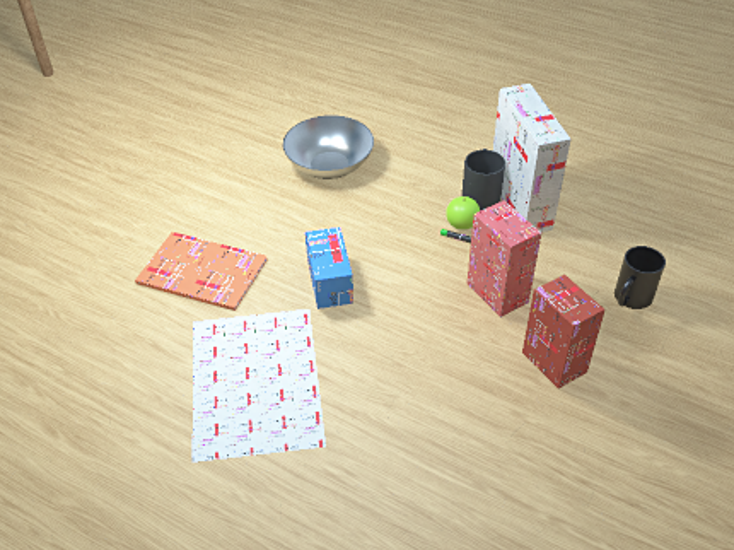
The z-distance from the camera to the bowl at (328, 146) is 186 cm.
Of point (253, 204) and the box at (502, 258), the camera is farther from point (253, 204).
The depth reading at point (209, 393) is 140 cm.
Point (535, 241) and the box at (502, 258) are 6 cm apart.
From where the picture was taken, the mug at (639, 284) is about 147 cm away.
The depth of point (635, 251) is 151 cm.
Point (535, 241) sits 142 cm from the camera.
